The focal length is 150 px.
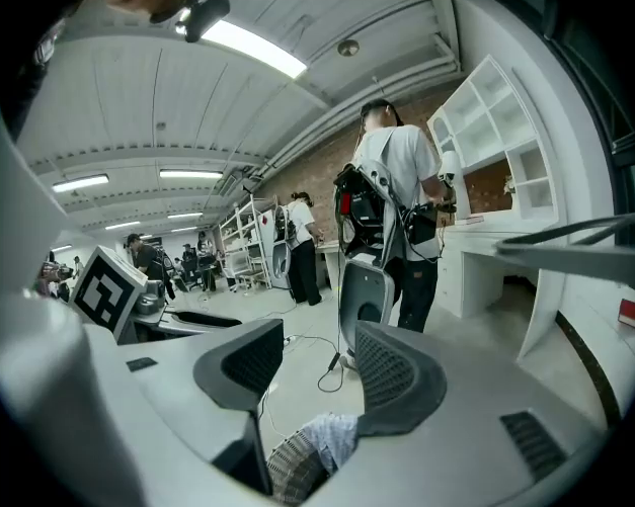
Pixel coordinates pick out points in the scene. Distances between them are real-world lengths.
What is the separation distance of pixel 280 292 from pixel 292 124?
3051 millimetres

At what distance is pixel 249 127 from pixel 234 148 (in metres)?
0.619

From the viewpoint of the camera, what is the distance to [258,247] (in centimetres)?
340.9

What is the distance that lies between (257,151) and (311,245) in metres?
2.535

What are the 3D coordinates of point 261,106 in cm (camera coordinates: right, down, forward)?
(-81.1, -210.7, 162.4)

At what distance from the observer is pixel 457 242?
3.085ft

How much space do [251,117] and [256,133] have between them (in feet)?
1.344

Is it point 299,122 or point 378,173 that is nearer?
point 378,173

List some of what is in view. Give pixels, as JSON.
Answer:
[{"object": "garment", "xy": [329, 438]}]

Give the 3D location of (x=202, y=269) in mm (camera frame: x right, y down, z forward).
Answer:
(-2630, 394, 3062)

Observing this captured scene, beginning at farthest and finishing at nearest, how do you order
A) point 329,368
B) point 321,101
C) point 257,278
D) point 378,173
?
point 257,278, point 321,101, point 329,368, point 378,173

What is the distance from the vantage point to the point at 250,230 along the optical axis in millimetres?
3599

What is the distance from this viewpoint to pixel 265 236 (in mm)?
2898

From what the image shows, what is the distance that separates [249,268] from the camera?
354.4 centimetres

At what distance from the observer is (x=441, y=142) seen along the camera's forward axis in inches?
42.62

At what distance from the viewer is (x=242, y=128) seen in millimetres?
1965

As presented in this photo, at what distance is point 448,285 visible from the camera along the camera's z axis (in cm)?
113.3

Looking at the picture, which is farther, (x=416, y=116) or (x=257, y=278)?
(x=257, y=278)
